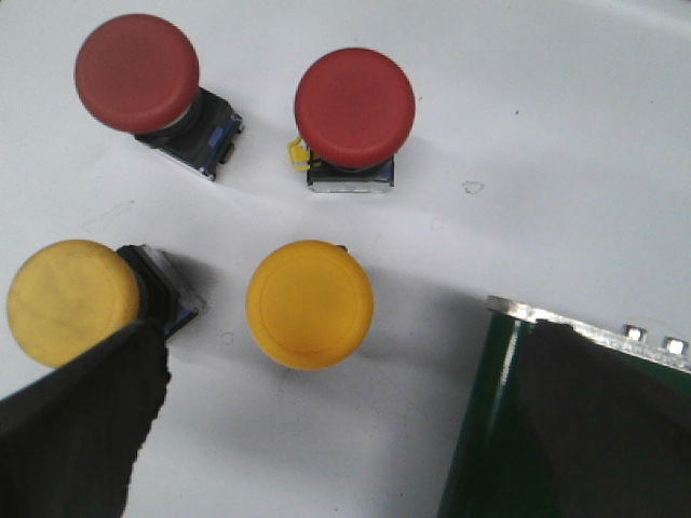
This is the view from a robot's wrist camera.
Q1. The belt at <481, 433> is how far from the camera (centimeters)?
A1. around 16.2 centimeters

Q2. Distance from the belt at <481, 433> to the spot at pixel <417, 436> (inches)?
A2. around 2.7 inches

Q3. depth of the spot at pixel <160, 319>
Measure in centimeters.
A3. around 19.5 centimeters

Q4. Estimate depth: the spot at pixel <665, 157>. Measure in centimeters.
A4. around 24.0 centimeters

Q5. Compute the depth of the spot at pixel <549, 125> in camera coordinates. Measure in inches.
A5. around 9.5 inches

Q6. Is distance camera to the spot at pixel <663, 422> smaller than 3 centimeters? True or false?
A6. false

